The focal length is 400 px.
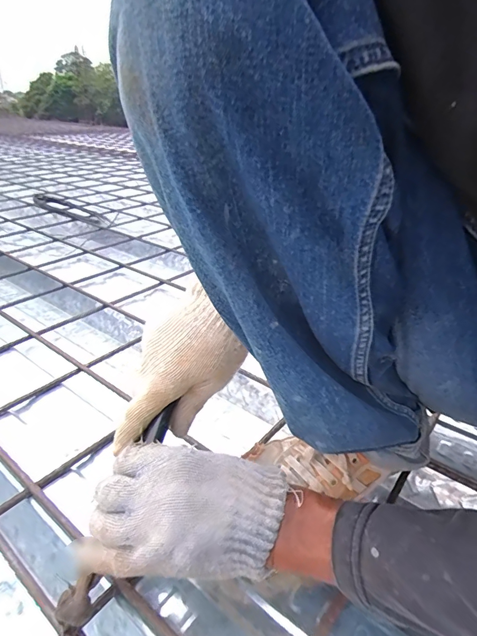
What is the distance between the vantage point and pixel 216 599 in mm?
334

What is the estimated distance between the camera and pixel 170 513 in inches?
10.46

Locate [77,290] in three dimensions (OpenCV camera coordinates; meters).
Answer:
(-0.344, -0.059, 0.848)

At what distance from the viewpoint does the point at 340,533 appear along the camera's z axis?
0.259 meters

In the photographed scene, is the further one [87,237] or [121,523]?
[87,237]

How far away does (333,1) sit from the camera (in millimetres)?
149

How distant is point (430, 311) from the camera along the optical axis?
26.7 centimetres

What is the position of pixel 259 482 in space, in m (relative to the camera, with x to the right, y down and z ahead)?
(0.016, 0.124, 0.299)

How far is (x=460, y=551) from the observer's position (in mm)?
219

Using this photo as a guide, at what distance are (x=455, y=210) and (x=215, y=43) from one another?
0.529 feet

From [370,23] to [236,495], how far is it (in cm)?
28.0

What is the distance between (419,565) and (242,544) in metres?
0.114

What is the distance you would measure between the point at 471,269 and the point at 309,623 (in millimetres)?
298

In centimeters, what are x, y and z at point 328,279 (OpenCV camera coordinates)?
(4.7, -2.0, 20.6)

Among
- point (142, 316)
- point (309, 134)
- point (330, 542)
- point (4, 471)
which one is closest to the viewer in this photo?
point (309, 134)

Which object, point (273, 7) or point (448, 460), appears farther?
point (448, 460)

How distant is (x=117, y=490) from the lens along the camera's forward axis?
0.278m

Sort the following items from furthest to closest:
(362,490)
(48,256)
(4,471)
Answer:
(48,256)
(4,471)
(362,490)

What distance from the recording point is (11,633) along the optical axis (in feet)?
1.257

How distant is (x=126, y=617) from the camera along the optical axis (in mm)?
323

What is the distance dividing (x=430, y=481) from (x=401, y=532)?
27.0cm

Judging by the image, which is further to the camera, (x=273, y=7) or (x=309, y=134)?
(x=309, y=134)

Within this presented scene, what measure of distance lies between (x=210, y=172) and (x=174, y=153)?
0.018 meters
